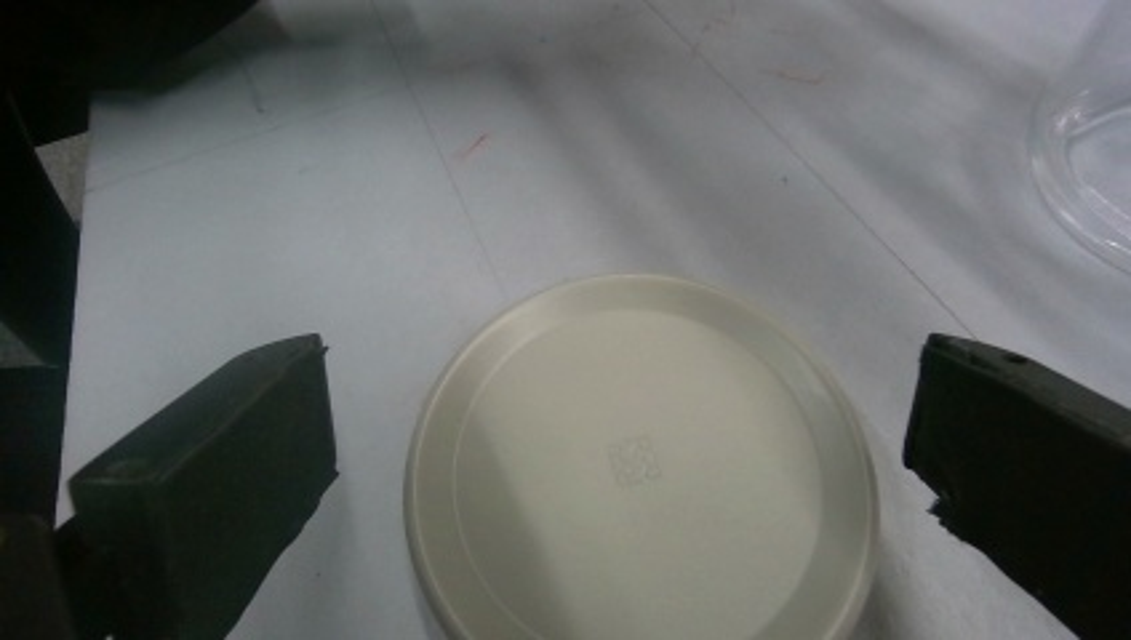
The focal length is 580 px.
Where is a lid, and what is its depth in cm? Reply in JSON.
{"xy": [641, 486], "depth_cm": 9.8}
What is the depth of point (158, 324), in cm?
14.9
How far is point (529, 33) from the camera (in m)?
0.21
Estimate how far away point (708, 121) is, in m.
0.17
